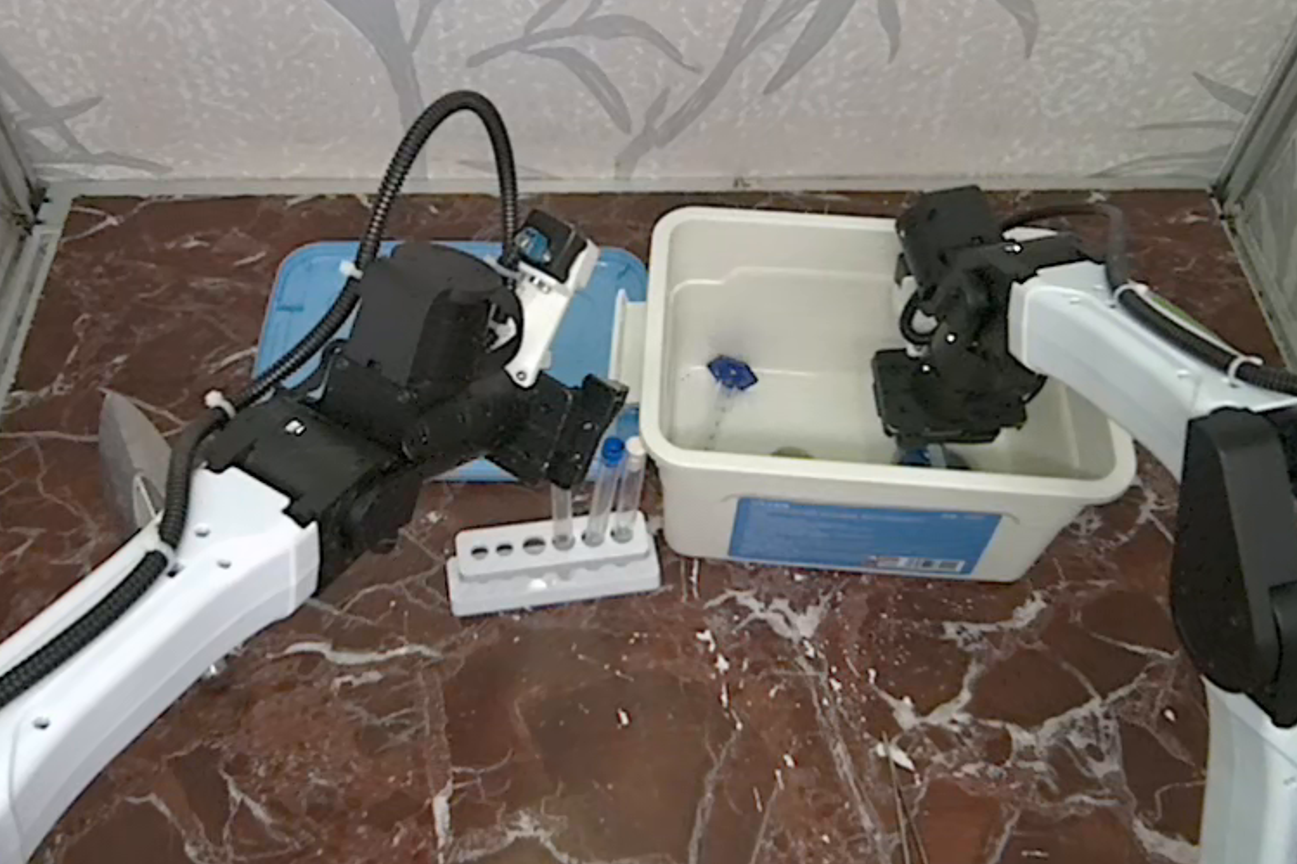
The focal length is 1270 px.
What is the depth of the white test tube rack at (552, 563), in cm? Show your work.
Physical size ~ 16.2 cm
Edge pixels: (444, 575), (659, 551)
Apparent size = sqrt((659 - 444)**2 + (575 - 551)**2) = 216 px
Distance from the camera = focal length * physical size / apparent size = 1270 * 16.2 / 216 = 95.2 cm
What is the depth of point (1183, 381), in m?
0.614
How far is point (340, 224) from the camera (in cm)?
123.0
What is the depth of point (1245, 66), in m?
1.196
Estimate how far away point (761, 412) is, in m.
1.079
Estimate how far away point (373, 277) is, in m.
0.610
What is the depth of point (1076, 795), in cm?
87.7
